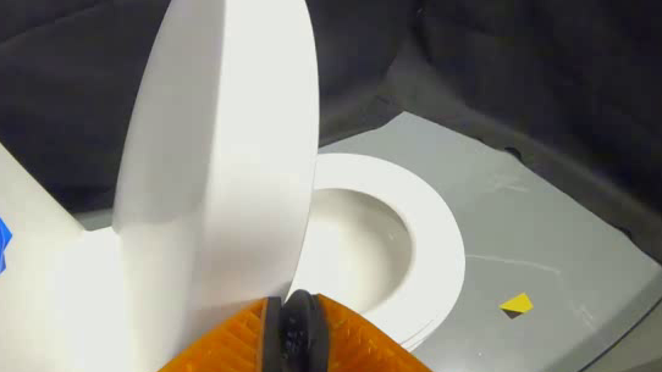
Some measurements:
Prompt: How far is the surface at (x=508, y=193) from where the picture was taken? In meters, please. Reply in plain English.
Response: I'd say 0.992 m.

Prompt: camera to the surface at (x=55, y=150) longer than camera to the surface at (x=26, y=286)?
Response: Yes.

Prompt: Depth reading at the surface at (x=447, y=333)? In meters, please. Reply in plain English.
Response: 0.783 m from the camera.

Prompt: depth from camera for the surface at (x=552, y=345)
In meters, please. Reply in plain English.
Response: Depth: 0.735 m.

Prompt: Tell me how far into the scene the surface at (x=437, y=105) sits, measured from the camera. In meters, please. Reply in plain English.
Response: Looks like 1.147 m.

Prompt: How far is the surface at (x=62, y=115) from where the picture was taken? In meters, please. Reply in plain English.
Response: It's 0.702 m away.

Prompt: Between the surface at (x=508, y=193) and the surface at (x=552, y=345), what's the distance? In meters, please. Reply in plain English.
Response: Estimated: 0.472 m.

